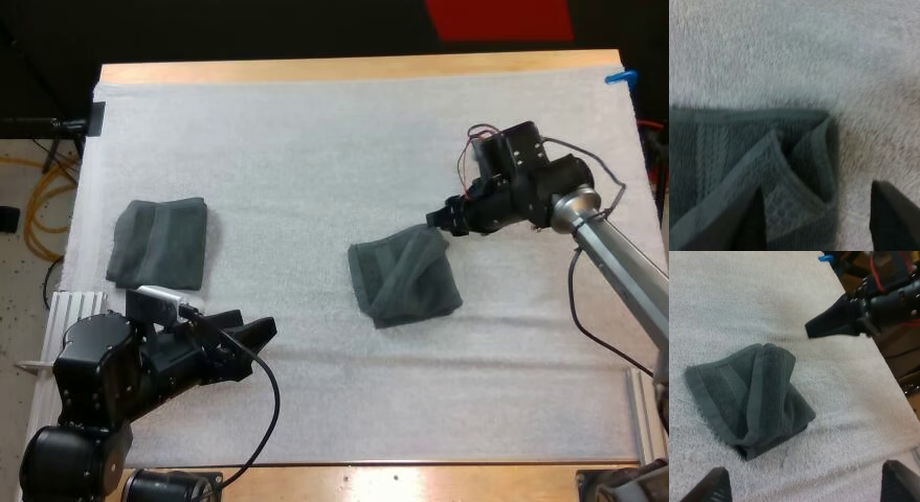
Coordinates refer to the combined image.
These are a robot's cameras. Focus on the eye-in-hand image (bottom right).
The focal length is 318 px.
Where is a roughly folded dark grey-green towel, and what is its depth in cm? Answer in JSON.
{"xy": [752, 398], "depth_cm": 35.7}
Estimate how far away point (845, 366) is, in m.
0.516
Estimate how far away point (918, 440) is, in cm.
53.3
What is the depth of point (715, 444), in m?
0.324
